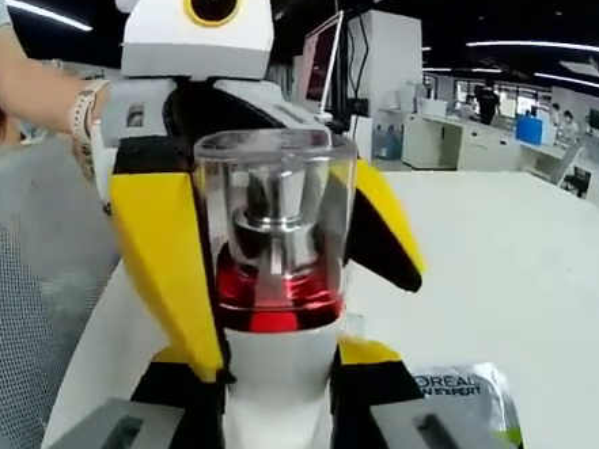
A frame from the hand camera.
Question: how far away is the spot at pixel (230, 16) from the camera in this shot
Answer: About 0.106 m

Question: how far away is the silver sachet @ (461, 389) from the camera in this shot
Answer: About 0.157 m

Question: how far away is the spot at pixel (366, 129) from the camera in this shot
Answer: About 1.973 m

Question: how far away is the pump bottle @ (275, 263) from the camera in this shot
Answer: About 0.066 m

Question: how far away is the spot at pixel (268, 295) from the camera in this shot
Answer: About 0.067 m

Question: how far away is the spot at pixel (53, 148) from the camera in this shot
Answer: About 0.237 m

